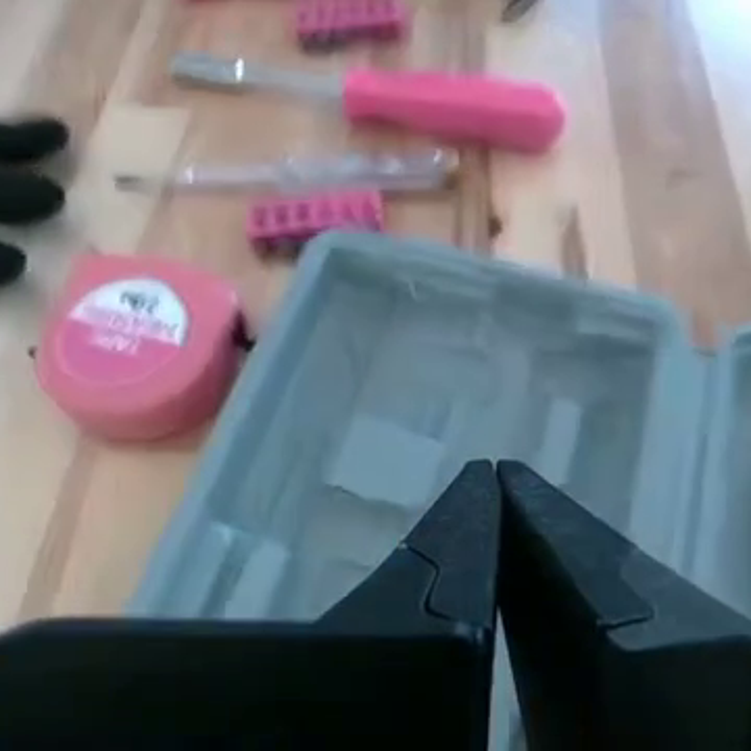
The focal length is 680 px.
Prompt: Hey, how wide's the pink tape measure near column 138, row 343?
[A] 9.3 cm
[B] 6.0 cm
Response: [B]

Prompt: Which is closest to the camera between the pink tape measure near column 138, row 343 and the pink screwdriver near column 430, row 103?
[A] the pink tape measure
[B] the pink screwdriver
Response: [A]

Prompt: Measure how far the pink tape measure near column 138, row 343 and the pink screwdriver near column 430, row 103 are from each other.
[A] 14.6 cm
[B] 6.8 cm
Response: [A]

